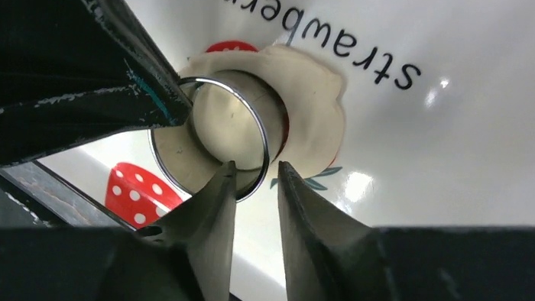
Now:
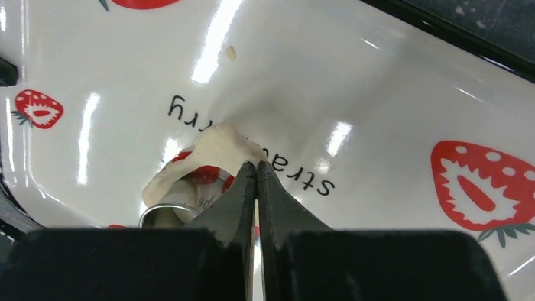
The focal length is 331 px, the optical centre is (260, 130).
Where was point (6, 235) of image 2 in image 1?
[29, 212]
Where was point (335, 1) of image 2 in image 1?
out of view
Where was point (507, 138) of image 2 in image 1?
out of view
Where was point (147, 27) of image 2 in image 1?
out of view
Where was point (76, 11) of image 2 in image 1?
out of view
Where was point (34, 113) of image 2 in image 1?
hidden
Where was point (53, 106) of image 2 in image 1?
hidden
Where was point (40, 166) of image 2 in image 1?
hidden
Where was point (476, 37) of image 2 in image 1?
out of view
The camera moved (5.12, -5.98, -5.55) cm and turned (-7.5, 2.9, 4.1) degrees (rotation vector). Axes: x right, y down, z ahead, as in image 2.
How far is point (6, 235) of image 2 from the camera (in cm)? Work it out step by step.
In image 1: (29, 212)
Lens distortion: small
Without the rotation = (29, 212) rotated by (7.5, -2.9, -4.1) degrees = (15, 186)
Disparity in y = 186 − 235 = -49 px
Pixels from centre = 186 − 130 = 56 px
Depth = (focal length × move down − pixels from centre × move ahead) ÷ disparity = (331 × (-5.98) − 56 × (-5.55)) ÷ (-49) = (-1979.38 − (-310.8)) ÷ (-49) = -1668.58 ÷ (-49) = 34.1 cm
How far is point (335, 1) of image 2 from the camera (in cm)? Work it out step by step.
In image 1: out of view, so can't triangulate
Estimated depth ≈ 14.5 cm
